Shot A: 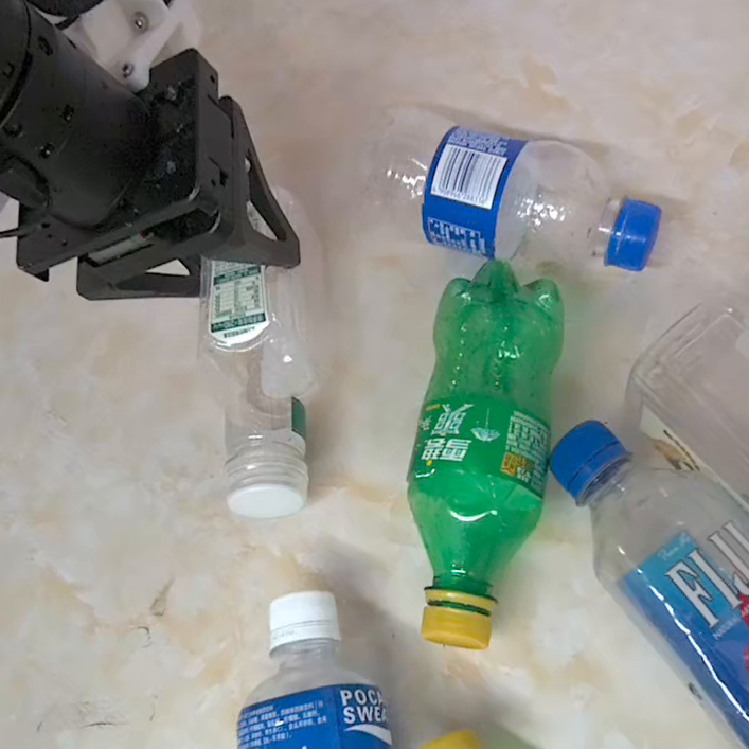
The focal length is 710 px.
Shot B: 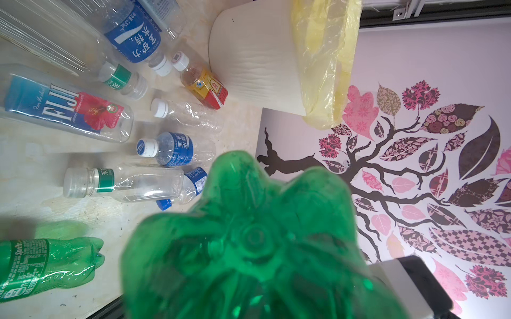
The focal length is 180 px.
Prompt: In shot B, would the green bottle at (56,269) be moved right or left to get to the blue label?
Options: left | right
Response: right

